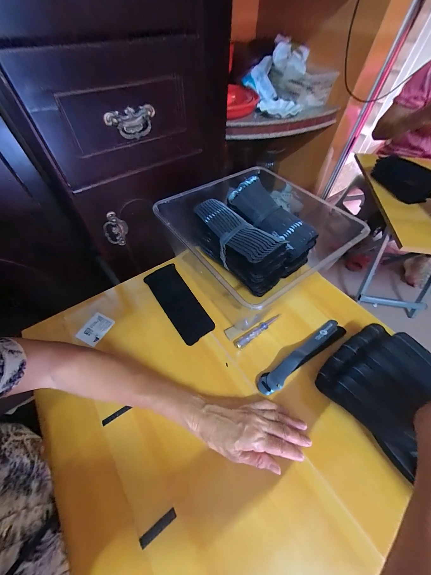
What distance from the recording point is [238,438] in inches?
10.72

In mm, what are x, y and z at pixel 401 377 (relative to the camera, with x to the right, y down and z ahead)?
(262, 127, 292)

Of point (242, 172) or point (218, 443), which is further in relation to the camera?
point (242, 172)

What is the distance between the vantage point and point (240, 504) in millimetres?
269

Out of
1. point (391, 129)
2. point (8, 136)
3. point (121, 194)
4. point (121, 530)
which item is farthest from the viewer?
point (391, 129)

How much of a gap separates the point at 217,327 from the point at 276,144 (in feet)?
4.247

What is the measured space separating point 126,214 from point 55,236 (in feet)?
0.535

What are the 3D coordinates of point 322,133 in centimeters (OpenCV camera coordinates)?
(62.1, -88.9, 119.9)

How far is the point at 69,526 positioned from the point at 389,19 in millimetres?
1728

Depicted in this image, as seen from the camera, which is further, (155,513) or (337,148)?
(337,148)

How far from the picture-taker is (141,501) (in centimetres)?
27.4

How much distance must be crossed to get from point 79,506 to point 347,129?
176.4cm

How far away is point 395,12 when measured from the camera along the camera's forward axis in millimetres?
819

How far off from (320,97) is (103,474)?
1.545 meters

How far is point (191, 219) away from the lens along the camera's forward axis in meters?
0.463

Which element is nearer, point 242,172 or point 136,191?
point 136,191

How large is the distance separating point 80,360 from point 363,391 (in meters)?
0.392

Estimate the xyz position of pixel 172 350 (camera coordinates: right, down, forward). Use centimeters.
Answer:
(-7.8, 11.6, 37.9)

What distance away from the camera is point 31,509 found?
23.4 cm

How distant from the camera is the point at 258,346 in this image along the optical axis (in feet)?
1.291

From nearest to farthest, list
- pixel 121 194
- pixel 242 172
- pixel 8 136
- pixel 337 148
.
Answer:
pixel 8 136 < pixel 121 194 < pixel 242 172 < pixel 337 148

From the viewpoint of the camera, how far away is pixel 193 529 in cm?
25.6

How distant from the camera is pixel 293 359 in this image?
36.0 cm
